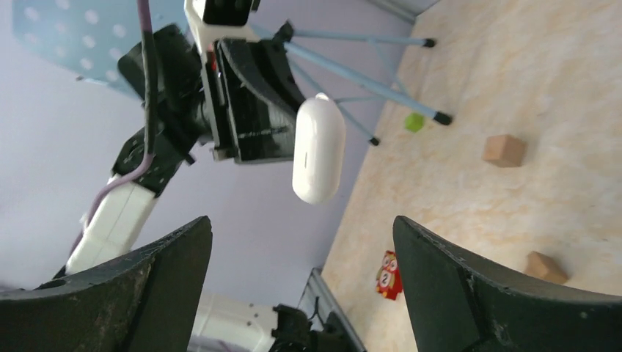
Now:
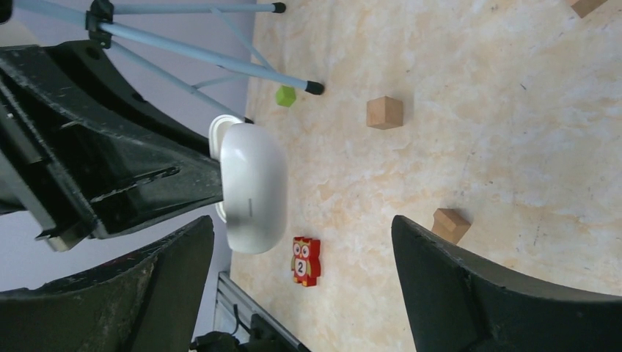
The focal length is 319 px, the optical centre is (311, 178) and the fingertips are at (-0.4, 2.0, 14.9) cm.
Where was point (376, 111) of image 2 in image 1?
[494, 147]
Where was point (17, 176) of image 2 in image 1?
[213, 111]
